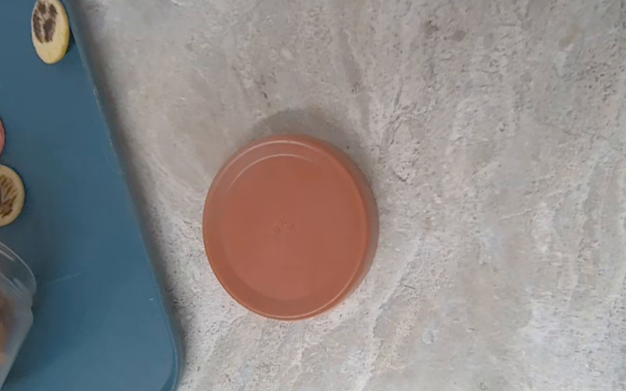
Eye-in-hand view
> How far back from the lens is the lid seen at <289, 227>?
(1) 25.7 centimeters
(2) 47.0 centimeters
(1) 25.7 centimeters
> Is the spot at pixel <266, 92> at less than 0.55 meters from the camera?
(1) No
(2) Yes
(2) Yes
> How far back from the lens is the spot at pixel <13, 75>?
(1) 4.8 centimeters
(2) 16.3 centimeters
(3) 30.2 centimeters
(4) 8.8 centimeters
(3) 30.2 centimeters
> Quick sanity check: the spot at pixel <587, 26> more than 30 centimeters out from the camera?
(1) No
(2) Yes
(1) No
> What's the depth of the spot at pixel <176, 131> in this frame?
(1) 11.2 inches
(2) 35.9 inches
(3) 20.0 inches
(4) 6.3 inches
(1) 11.2 inches
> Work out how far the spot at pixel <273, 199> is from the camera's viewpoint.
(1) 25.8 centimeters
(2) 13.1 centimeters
(1) 25.8 centimeters
